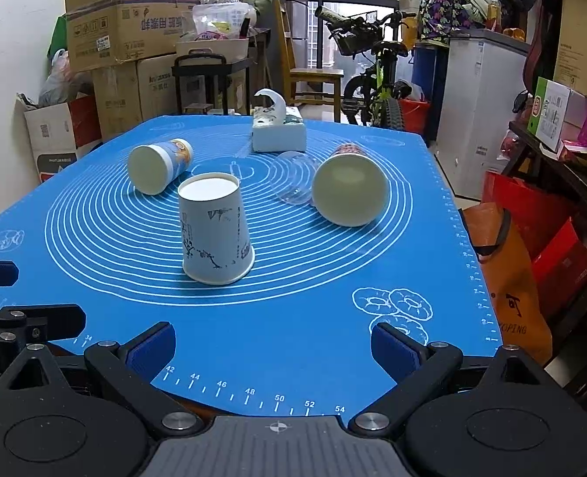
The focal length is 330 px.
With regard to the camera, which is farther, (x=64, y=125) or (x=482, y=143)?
(x=482, y=143)

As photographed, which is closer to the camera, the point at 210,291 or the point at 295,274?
the point at 210,291

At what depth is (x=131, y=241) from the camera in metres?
0.315

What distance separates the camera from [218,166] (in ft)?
1.577

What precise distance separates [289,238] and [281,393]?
0.560ft

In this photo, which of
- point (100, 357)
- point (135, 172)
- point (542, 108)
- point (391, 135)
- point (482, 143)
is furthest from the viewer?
point (482, 143)

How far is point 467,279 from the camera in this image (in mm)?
281

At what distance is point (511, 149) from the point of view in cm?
105.9

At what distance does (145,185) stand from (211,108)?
74.0cm

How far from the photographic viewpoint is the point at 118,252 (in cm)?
30.0

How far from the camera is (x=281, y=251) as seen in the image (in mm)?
307

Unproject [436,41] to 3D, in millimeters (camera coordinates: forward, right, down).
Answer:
(1513, 839, -1144)

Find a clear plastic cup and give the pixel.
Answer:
[295,178]

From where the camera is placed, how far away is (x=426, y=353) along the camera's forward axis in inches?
3.68

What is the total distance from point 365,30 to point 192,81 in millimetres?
823

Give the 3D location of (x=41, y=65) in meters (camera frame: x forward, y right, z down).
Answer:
(0.942, -1.064, -0.766)

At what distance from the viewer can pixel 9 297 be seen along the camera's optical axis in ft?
0.757

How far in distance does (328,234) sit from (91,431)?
300mm
